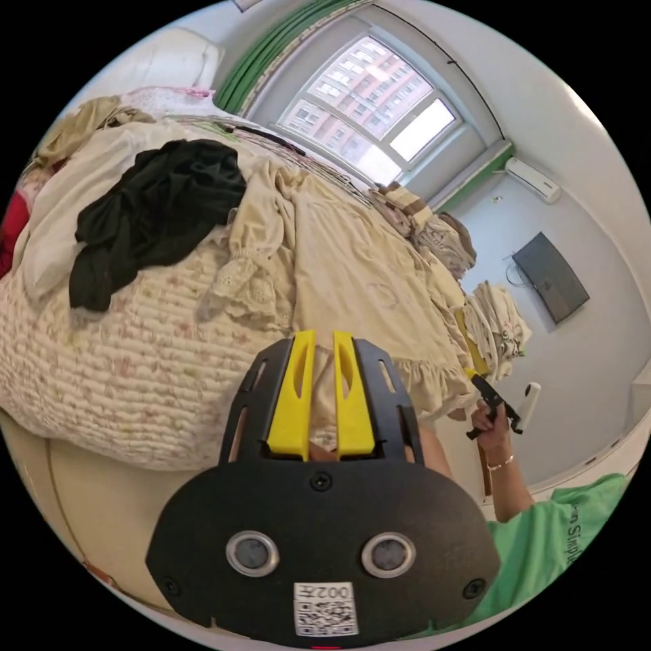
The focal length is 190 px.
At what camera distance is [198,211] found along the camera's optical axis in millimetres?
136

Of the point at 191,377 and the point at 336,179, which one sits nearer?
the point at 191,377

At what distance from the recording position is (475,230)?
6.451ft

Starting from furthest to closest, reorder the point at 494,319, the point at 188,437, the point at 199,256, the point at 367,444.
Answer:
the point at 494,319 → the point at 199,256 → the point at 188,437 → the point at 367,444

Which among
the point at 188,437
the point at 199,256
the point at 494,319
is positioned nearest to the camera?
the point at 188,437

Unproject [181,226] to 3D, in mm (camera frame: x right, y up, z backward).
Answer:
(-141, 99, -132)

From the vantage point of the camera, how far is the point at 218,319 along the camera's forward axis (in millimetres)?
151

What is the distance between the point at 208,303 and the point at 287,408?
13.1 cm

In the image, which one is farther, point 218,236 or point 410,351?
point 410,351

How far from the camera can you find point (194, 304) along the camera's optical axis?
140mm

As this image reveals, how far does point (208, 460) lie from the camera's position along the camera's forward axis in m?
0.13

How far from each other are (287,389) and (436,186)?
316.1 cm

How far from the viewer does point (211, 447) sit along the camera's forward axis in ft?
0.42

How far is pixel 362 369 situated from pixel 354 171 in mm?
2584

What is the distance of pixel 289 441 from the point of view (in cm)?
6.2

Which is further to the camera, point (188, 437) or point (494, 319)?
point (494, 319)

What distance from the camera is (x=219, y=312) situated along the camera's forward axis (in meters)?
0.15

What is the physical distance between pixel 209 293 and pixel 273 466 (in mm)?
158

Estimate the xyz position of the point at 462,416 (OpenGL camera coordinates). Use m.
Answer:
(0.883, -0.565, -1.020)

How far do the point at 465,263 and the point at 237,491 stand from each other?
4.152ft

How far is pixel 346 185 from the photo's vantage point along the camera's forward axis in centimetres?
81.2

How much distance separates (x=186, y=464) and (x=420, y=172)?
303.7 cm

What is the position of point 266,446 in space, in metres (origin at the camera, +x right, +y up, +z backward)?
(-0.023, -0.043, -0.061)
